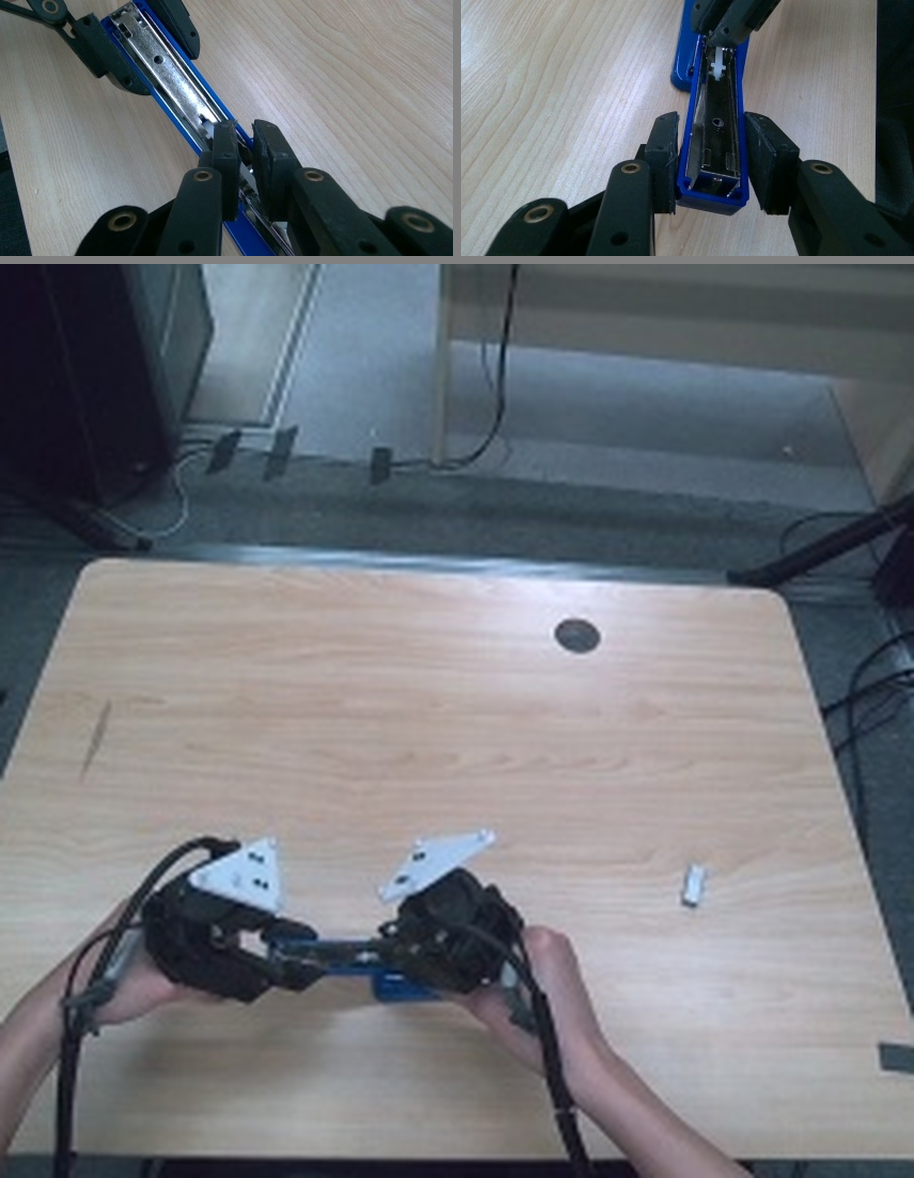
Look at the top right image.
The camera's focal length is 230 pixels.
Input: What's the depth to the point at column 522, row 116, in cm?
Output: 14.1 centimetres
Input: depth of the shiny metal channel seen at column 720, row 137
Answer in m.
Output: 0.084 metres
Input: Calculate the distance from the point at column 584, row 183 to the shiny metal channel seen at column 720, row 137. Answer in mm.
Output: 92 millimetres
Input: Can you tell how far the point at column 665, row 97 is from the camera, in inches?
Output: 6.3 inches
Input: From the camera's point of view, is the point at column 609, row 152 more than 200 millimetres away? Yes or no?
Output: no
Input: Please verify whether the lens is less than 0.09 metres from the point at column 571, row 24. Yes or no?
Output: no
